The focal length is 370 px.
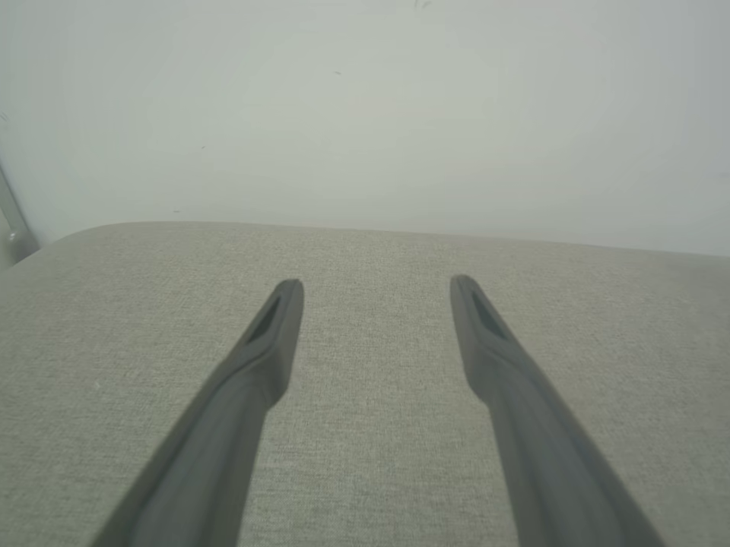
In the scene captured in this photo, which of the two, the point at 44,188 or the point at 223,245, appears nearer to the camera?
the point at 223,245

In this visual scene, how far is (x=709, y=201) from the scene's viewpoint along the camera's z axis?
58.4 cm

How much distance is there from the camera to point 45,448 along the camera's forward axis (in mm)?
210

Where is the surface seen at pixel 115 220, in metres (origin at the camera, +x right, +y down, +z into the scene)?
(-0.440, -0.094, 0.681)

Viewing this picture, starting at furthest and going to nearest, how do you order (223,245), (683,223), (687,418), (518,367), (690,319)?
(683,223) → (223,245) → (690,319) → (687,418) → (518,367)

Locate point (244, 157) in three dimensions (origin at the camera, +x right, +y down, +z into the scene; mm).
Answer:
(-190, -184, 598)

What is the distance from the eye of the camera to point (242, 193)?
2.076 feet

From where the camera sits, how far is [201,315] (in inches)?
11.96

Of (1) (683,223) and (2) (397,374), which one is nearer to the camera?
(2) (397,374)

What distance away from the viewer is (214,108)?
1.839 feet

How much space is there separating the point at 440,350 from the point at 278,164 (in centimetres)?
44.5

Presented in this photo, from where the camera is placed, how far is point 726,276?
15.14 inches

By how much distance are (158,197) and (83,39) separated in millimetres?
241

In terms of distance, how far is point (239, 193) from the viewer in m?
0.633

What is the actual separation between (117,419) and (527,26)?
605 millimetres

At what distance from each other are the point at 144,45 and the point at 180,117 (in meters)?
0.100

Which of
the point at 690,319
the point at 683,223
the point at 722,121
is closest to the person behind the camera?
the point at 690,319

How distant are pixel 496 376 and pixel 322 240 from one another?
1.223 ft

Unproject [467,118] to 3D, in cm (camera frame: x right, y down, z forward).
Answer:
(15.2, -23.3, 54.2)

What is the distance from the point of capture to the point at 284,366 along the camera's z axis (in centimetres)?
8.7

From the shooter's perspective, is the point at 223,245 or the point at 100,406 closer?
the point at 100,406

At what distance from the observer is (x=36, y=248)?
0.720 metres

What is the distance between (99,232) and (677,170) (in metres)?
0.844
